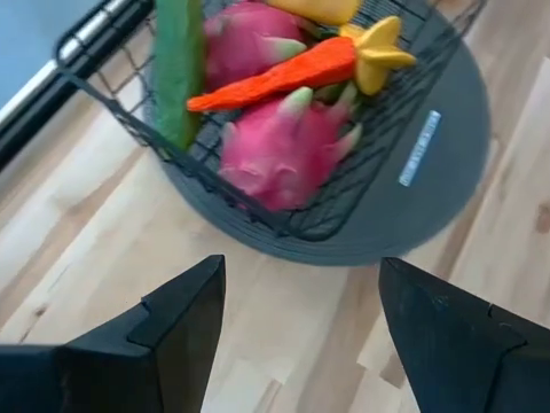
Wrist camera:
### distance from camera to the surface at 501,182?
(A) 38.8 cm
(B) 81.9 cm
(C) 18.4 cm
(A)

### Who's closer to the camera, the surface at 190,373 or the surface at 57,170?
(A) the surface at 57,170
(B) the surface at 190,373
(B)

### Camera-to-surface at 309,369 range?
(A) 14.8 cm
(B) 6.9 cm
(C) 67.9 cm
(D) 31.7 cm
(D)

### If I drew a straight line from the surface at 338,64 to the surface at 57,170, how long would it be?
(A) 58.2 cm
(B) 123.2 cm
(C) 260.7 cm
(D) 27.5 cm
(D)

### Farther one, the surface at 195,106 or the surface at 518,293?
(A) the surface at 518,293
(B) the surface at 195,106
(A)

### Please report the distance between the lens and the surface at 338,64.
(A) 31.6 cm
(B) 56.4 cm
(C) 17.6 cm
(A)

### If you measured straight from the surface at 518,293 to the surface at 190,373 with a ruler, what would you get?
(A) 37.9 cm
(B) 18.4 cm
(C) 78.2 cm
(A)

